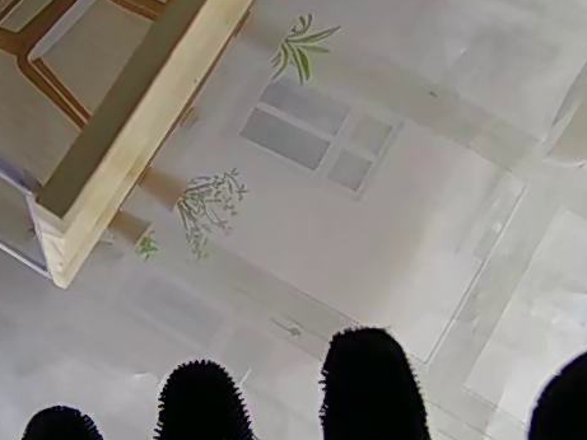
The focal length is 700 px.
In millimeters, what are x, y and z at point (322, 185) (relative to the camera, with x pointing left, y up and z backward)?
(-29, 35, -747)

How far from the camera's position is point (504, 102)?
2.532ft

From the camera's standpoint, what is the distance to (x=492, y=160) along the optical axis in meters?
0.76

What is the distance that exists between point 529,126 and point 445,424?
0.32 m

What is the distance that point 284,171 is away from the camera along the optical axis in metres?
0.75

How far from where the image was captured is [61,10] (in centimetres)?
79.6

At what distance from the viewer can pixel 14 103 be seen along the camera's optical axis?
29.55 inches

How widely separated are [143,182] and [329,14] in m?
0.28

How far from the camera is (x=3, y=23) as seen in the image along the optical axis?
77.4 cm

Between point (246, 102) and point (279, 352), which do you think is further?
point (246, 102)

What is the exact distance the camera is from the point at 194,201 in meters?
0.74

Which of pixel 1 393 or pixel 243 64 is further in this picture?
pixel 243 64

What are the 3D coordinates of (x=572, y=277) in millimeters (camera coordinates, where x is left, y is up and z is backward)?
(-285, -62, -745)

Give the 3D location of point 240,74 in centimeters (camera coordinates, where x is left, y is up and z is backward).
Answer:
(6.2, 16.0, -79.1)

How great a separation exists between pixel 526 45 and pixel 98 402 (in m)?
0.58

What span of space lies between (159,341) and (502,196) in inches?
15.09

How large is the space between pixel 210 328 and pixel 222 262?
0.07 m

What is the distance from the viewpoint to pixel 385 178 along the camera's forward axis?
74.6 centimetres

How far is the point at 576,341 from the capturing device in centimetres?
73.3

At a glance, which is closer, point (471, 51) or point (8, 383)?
point (8, 383)

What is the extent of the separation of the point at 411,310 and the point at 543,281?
142mm
